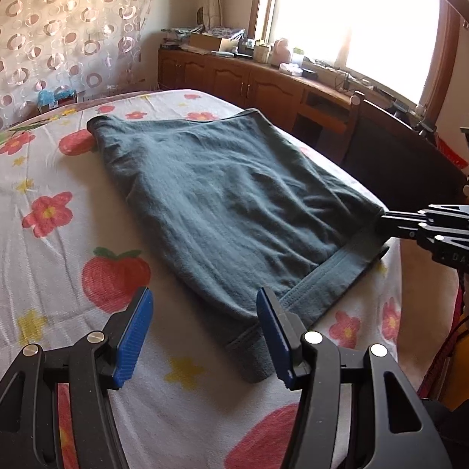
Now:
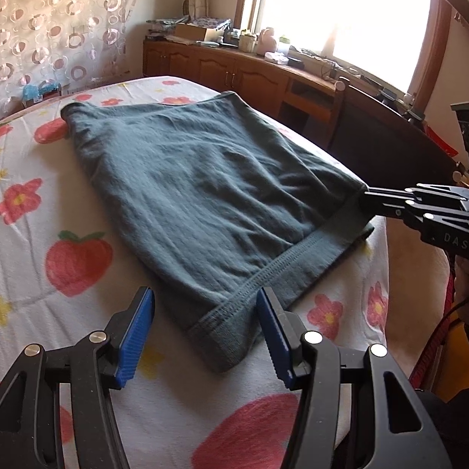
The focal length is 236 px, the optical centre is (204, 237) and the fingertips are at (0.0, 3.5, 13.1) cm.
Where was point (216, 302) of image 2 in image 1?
[254, 321]
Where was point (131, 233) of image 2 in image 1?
[172, 254]
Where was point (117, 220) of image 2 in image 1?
[157, 240]
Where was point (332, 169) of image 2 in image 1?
[353, 193]
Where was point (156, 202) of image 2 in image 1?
[193, 224]
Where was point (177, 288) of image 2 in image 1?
[218, 308]
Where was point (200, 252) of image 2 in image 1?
[238, 274]
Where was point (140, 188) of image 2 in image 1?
[177, 209]
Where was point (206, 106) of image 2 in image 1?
[231, 124]
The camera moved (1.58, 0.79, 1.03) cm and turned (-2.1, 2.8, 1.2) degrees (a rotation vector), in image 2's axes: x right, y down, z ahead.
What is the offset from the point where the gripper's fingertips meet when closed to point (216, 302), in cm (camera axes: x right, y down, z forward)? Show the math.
Same point in image 1: (254, 321)
Lens distortion: too large to triangulate
Estimated depth ≈ 11.4 cm
Right of the camera = (x − centre x) × depth ÷ focal length = (216 − 204) × 11.4 ÷ 236 = 0.6 cm
Down from the camera = (y − centre y) × depth ÷ focal length = (302 − 237) × 11.4 ÷ 236 = 3.1 cm
From the fingertips = (right, down, depth) − fingertips = (0.6, 3.1, 11.4) − (0.0, 3.5, 13.1) = (0.6, -0.4, -1.7) cm
Between the fingers? yes
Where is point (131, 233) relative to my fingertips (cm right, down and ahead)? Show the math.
Same point in image 1: (172, 254)
Lens distortion: small
With the camera's turn undone = (172, 254) rotated by (2.1, -2.8, -1.2) degrees = (161, 246)
Disparity in x = 161 − 131 = 30 px
Pixels from centre = 161 − 204 = -43 px
Depth = (focal length × move right − pixels from centre × move ahead) ÷ disparity = (236 × 1.58 − (-43) × 1.03) ÷ 30 = (372.88 − (-44.29)) ÷ 30 = 417.17 ÷ 30 = 13.9 cm
Right of the camera ≈ -4.5 cm
Down from the camera ≈ -0.2 cm
From the fingertips = (right, down, depth) − fingertips = (-4.5, -0.2, 13.9) − (0.0, 3.5, 13.1) = (-4.5, -3.7, 0.8) cm
Between the fingers? no
